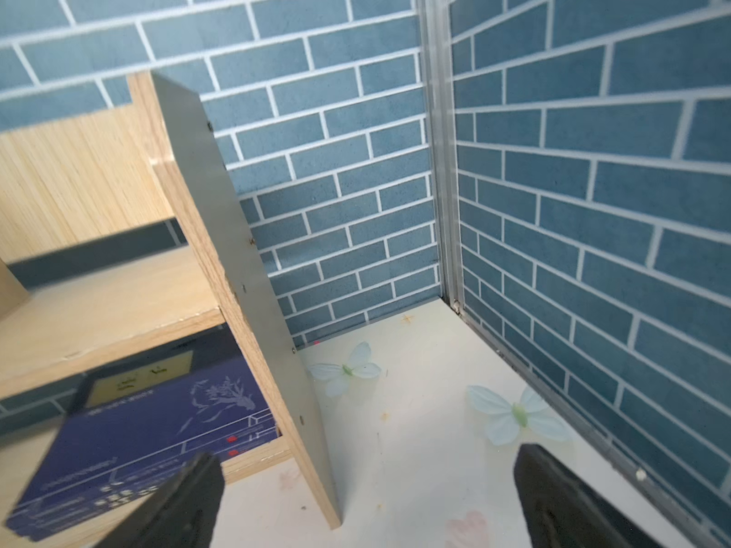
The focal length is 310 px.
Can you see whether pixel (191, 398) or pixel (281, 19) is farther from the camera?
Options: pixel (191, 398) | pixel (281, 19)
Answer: pixel (281, 19)
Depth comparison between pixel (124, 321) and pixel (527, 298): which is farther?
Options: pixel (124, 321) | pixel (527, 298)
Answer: pixel (527, 298)
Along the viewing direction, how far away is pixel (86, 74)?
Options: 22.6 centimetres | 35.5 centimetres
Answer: 35.5 centimetres
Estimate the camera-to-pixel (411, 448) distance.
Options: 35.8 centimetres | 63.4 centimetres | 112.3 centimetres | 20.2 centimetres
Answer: 35.8 centimetres
